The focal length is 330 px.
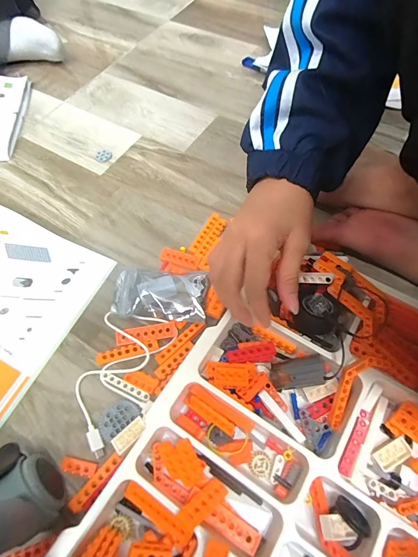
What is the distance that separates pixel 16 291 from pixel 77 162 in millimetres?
219

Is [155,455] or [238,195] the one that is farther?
[238,195]

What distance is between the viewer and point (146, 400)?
0.323 metres

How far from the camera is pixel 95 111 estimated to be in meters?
0.550

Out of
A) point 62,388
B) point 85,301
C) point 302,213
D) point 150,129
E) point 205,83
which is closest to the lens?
point 302,213

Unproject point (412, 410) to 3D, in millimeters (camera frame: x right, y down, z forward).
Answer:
(181, 118, 295)

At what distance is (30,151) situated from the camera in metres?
0.508

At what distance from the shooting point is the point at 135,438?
0.296m

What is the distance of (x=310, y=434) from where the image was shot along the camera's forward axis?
298 mm

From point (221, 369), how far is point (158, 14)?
29.27 inches

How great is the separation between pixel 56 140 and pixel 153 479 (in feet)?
1.604

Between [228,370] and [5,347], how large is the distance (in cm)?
24.1

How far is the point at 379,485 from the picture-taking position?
0.275 meters

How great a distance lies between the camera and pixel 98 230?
43.2cm

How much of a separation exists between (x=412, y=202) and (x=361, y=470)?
0.882 feet

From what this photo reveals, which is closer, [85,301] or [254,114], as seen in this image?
[254,114]

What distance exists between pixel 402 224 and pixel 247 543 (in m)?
0.331

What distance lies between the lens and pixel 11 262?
397mm

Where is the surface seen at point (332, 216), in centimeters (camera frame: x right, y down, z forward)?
(15.3, -7.7, 41.1)

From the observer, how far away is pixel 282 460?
294 millimetres

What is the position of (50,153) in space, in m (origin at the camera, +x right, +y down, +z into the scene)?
(-0.240, -0.189, 0.502)

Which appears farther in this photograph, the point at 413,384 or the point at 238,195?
the point at 238,195

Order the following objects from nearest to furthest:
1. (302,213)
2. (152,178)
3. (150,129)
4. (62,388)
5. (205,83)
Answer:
(302,213)
(62,388)
(152,178)
(150,129)
(205,83)
